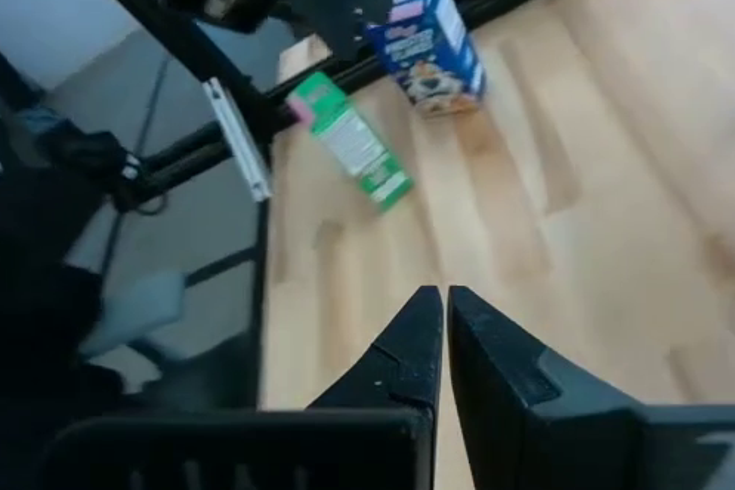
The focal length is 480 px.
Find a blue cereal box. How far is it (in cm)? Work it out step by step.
Location: (425, 45)
Edge pixels: (389, 72), (469, 36)
Size in the image = √((469 − 389)² + (72 − 36)²) = 88 px
Physical size ≈ 8.3 cm
Depth = focal length × physical size / size in the image = 480 × 8.3 / 88 = 45.3 cm
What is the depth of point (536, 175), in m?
0.415
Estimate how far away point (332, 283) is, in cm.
45.9
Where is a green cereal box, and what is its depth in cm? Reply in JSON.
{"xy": [318, 104], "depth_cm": 39.8}
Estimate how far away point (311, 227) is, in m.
0.514
